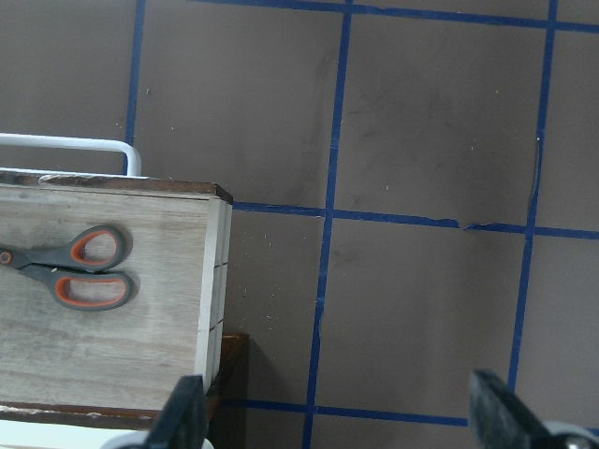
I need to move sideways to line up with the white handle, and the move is 24 cm to the left.
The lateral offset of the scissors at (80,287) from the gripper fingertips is 22 cm to the left.
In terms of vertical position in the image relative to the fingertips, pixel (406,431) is further down.
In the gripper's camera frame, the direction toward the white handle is up.
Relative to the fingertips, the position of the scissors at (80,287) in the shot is higher.
